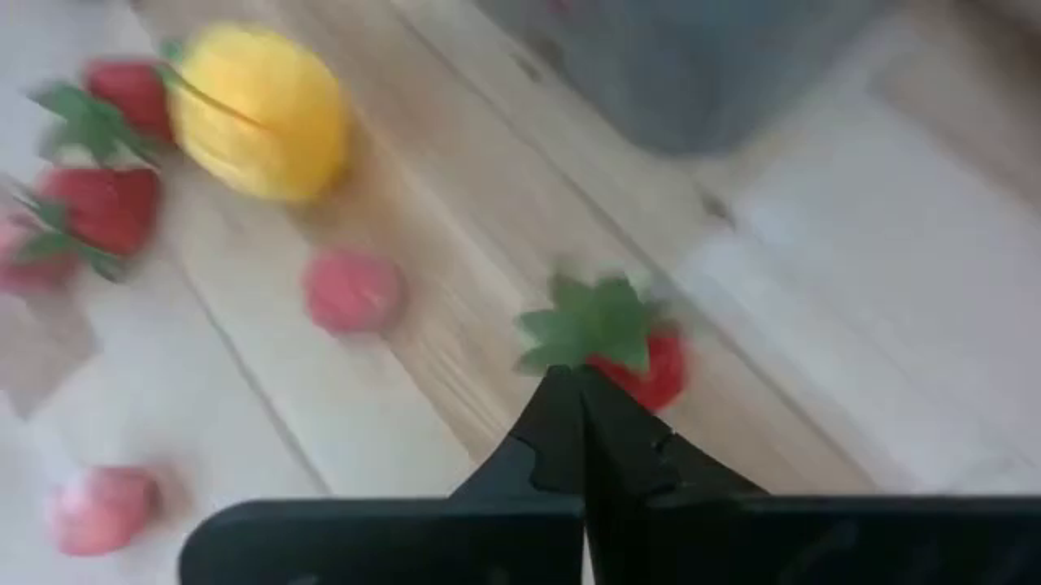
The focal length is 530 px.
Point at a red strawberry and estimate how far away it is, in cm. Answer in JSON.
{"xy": [106, 195], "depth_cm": 18.0}
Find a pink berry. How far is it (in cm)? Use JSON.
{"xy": [352, 281], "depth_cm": 15.2}
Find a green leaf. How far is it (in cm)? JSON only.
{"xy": [49, 244], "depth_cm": 18.7}
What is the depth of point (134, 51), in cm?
21.4
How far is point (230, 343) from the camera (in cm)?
18.4
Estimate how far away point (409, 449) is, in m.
0.164
